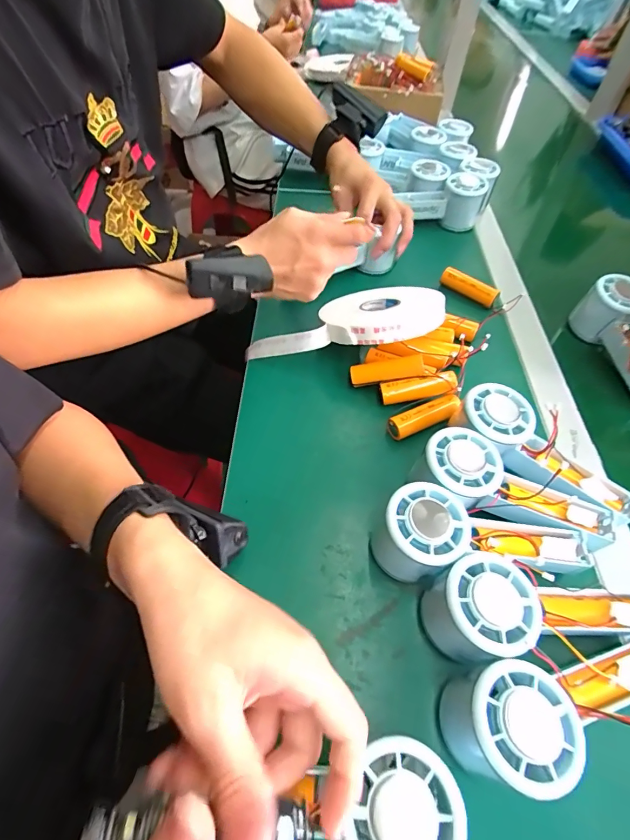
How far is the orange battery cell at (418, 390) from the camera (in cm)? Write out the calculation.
Edge pixels: (380, 395), (457, 381)
Actual span ≈ 7.5 cm
Span in the image = √((457 - 380)² + (395 - 381)²) = 78 px
Focal length ≈ 410 px
Depth = focal length · actual span / span in the image = 410 · 7.5 / 78 = 39.4 cm
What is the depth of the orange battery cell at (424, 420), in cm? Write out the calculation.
Edge pixels: (387, 432), (460, 401)
Actual span ≈ 7.5 cm
Span in the image = √((460 - 387)² + (432 - 401)²) = 79 px
Depth = focal length · actual span / span in the image = 410 · 7.5 / 79 = 38.9 cm
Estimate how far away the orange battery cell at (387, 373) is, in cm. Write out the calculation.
Edge pixels: (349, 377), (424, 364)
Actual span ≈ 7.5 cm
Span in the image = √((424 - 349)² + (377 - 364)²) = 76 px
Depth = focal length · actual span / span in the image = 410 · 7.5 / 76 = 40.5 cm
